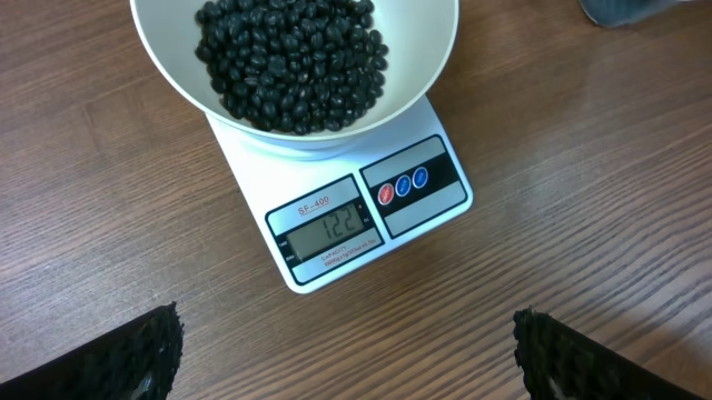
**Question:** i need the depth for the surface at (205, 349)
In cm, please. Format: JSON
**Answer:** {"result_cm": 25.0}

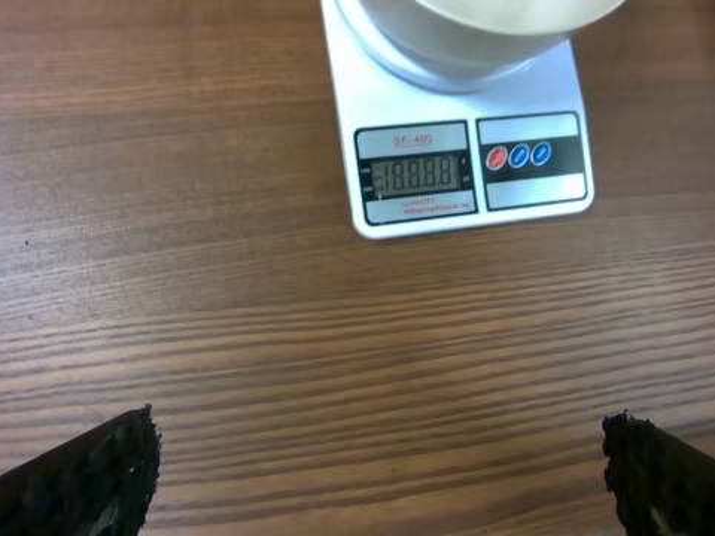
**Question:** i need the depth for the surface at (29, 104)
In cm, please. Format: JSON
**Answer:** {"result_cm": 28.0}

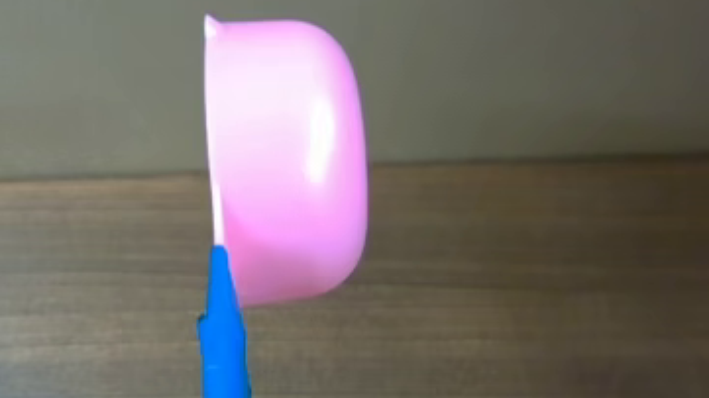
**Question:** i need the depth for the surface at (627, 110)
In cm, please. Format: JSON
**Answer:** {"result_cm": 59.6}

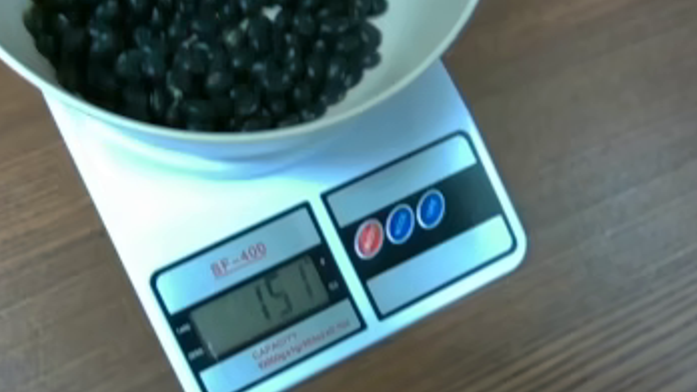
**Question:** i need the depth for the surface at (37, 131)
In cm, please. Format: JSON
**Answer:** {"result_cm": 26.6}

